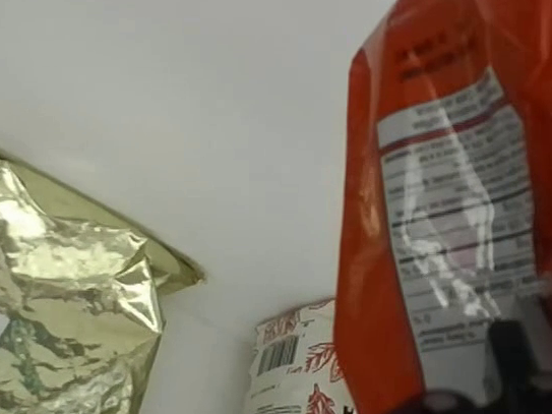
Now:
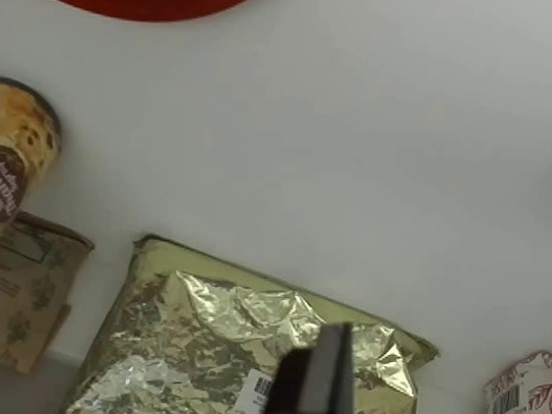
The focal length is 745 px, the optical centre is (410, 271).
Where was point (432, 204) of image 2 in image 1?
[220, 84]
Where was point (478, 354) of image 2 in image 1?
[255, 288]
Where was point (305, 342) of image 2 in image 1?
[1, 237]
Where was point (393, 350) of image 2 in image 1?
[140, 267]
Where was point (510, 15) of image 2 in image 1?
out of view
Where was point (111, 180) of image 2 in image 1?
out of view
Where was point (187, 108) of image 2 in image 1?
out of view
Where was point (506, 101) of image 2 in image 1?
out of view
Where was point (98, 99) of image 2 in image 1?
out of view
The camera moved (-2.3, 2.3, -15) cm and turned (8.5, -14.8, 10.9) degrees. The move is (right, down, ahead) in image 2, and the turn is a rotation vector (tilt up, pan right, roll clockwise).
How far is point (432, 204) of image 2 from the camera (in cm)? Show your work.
Same point in image 1: (220, 84)
Lens distortion: small
With the camera's turn undone = (220, 84) rotated by (-8.5, 14.8, -10.9) degrees = (398, 221)
Shift in x = 398 - 432 = -34 px
Pixels from centre = 398 - 410 = -12 px
Depth = (focal length * move right - pixels from centre * move ahead) / shift = (745 * (-2.3) - (-12) * (-15)) / (-34) = (-1713.5 - 180) / (-34) = -1893.5 / (-34) = 55.7 cm
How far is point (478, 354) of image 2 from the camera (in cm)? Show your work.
Same point in image 1: (255, 288)
Lens distortion: small
With the camera's turn undone = (255, 288) rotated by (-8.5, 14.8, -10.9) degrees = (464, 409)
Shift in y = 409 - 354 = 55 px
Pixels from centre = 409 - 271 = 138 px
Depth = (focal length * move down - pixels from centre * move ahead) / shift = (745 * 2.3 - 138 * (-15)) / 55 = (1713.5 - (-2070)) / 55 = 3783.5 / 55 = 68.8 cm
